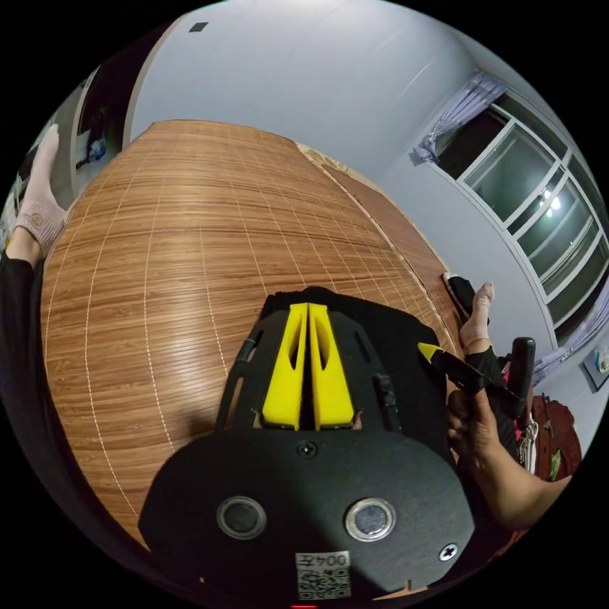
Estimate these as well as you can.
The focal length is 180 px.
- Let me know the depth of pixel (413,163). (in cm) Leave out the unit.
= 171.1
- Camera-to-pixel (175,214) range? (in cm) Leave out the unit.
= 22.5
- camera distance: pixel (432,263) less than pixel (230,158)?
= no
- Pixel (296,205) — depth? (in cm) Leave out the unit.
= 40.8
